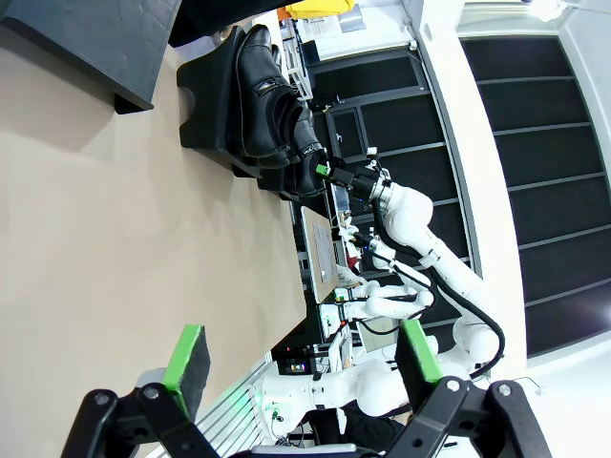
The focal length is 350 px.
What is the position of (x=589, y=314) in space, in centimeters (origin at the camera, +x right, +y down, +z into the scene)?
(404.0, 113.6, 362.5)

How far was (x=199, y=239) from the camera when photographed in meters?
0.541

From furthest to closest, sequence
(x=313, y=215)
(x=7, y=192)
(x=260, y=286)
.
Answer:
(x=313, y=215)
(x=260, y=286)
(x=7, y=192)

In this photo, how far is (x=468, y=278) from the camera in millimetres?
855

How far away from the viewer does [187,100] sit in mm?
551

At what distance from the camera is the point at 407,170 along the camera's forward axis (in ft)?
15.593

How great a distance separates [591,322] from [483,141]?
120.24 inches

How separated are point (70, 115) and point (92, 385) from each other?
268mm

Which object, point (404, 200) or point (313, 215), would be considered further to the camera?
point (313, 215)

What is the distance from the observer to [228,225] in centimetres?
66.6

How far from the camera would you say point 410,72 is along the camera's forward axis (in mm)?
4713

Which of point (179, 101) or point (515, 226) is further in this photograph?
point (515, 226)

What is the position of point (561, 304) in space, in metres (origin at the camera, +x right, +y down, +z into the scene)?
(3.521, 0.966, 3.754)

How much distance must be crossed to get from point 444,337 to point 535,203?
7.296 feet

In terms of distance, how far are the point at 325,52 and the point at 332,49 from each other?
135 millimetres

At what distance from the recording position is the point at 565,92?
3.766 meters

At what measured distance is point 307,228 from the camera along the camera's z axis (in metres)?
2.151

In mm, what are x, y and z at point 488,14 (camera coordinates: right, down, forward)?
(2749, -3290, 3922)

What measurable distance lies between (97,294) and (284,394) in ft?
2.559

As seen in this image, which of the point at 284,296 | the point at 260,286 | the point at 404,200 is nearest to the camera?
the point at 260,286

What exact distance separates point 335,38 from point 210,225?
526.9 centimetres

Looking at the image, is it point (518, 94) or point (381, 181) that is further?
point (518, 94)

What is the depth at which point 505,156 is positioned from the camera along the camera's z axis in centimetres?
403.1
